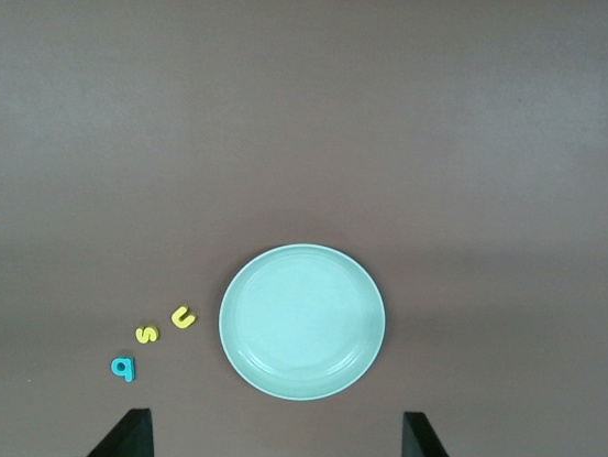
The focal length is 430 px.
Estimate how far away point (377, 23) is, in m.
0.459
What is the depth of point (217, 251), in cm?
50.9
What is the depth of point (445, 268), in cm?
52.3
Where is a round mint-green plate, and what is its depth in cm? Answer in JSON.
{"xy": [302, 311], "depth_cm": 52.7}
